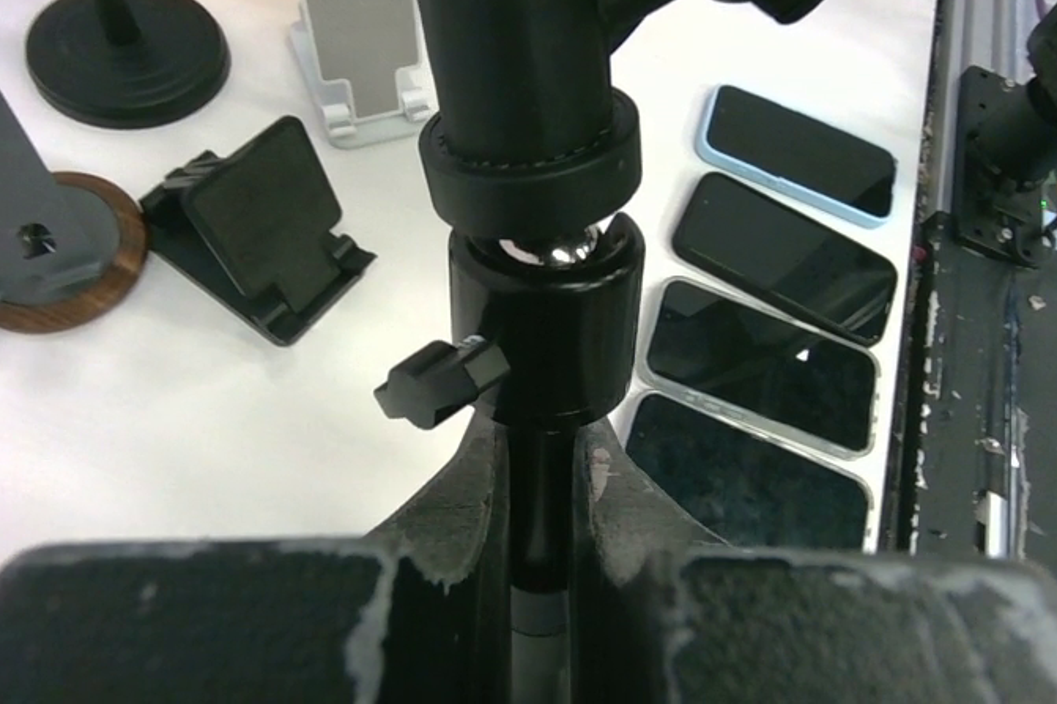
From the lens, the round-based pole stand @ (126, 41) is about 41.1 centimeters away.
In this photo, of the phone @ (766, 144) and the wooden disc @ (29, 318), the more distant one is the phone.
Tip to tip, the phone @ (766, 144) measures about 14.9 centimeters.
